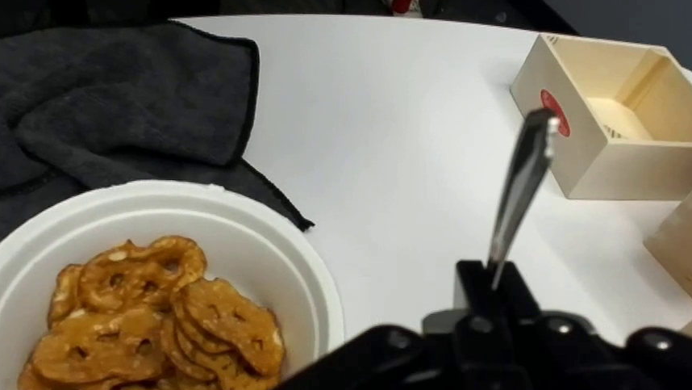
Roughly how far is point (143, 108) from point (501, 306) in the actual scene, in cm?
Approximately 29.0 cm.
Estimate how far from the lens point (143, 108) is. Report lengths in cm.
Approximately 36.9 cm.
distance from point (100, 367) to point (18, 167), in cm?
Approximately 13.0 cm.
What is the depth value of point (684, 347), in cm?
Approximately 11.3 cm.
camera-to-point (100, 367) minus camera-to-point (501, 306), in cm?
Approximately 11.7 cm.
